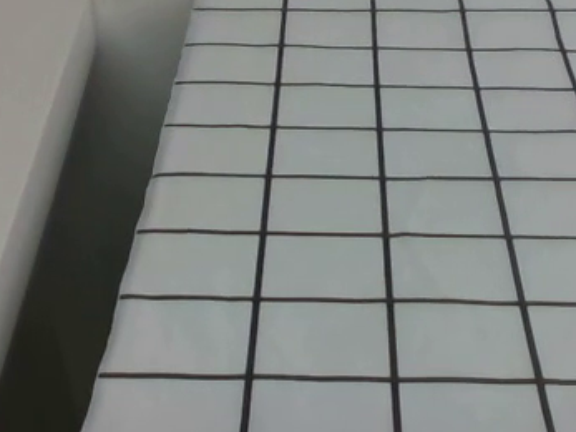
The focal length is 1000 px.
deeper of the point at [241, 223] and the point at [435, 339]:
the point at [241, 223]
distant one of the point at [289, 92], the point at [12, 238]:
the point at [289, 92]
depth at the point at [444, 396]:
0.361 m
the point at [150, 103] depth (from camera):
0.695 m
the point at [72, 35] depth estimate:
0.608 m
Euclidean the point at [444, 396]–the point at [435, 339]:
0.030 m
